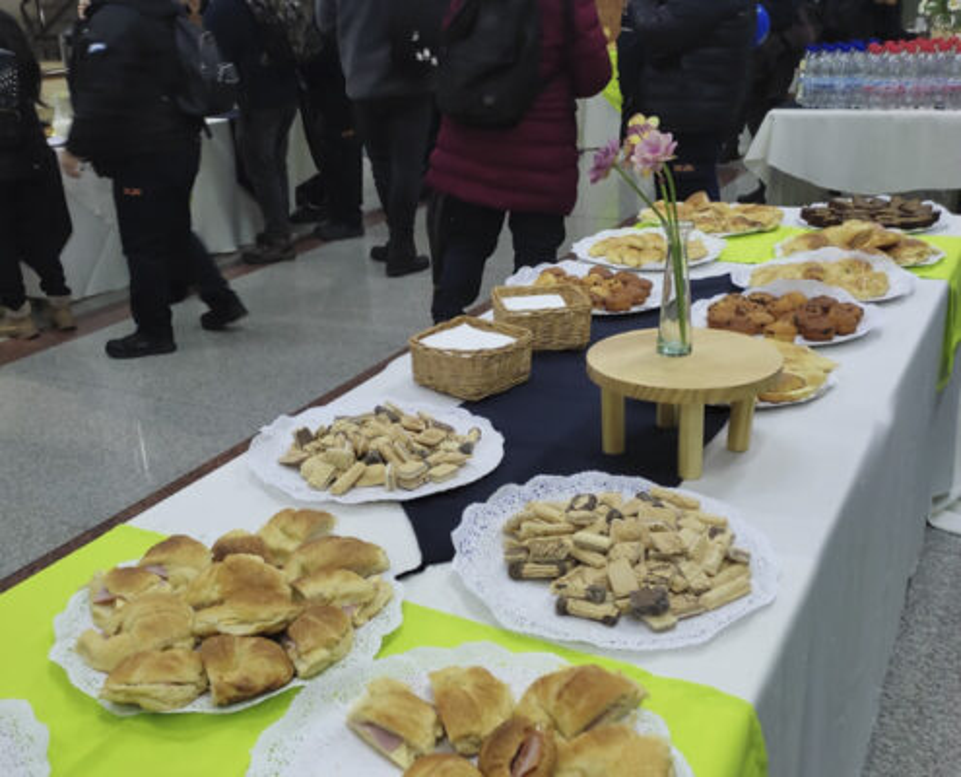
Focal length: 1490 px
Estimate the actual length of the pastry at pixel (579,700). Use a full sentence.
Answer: The span of the pastry at pixel (579,700) along its longest direction is 12 cm.
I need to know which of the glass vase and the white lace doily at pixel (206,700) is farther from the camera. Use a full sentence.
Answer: Of the glass vase and the white lace doily at pixel (206,700), the more remote from the camera is the glass vase.
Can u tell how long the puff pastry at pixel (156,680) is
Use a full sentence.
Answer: Taking its longest dimension, the puff pastry at pixel (156,680) measures about 10 cm.
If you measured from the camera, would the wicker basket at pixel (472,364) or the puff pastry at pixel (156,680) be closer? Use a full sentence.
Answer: Looking at the wicker basket at pixel (472,364) and the puff pastry at pixel (156,680), the camera sits closer to the puff pastry.
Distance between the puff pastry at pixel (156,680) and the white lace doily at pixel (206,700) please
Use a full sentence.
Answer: The actual distance between the puff pastry at pixel (156,680) and the white lace doily at pixel (206,700) is close to 5 cm.
